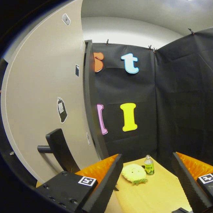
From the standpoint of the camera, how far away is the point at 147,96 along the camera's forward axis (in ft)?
3.673

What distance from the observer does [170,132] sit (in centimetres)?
94.7

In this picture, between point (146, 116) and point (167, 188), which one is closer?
point (167, 188)

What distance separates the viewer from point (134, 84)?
110.3cm

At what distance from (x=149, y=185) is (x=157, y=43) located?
1.880 m

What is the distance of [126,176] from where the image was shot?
23.60 inches

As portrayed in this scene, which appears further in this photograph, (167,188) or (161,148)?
(161,148)

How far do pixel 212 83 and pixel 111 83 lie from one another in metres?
0.921

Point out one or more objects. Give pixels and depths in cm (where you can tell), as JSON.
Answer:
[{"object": "small bottle", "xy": [149, 165], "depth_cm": 57.9}, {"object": "light wooden table", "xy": [154, 197]}, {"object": "black handle", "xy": [57, 149]}, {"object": "yellow plush toy", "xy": [134, 173], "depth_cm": 60.9}, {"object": "tall beige cabinet door", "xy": [43, 96]}]

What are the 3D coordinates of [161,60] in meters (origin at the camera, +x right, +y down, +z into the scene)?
(0.582, -0.629, 1.016)

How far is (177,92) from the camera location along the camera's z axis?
834mm

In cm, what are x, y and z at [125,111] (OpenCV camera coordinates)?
(19.2, 6.0, 109.3)

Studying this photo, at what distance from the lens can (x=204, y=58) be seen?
0.483 m

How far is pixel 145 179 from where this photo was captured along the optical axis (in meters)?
0.533

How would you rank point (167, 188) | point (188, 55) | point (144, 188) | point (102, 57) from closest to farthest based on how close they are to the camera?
point (167, 188) < point (144, 188) < point (188, 55) < point (102, 57)

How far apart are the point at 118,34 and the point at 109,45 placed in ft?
1.017

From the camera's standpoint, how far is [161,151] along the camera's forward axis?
107.8cm

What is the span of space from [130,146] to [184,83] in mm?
936
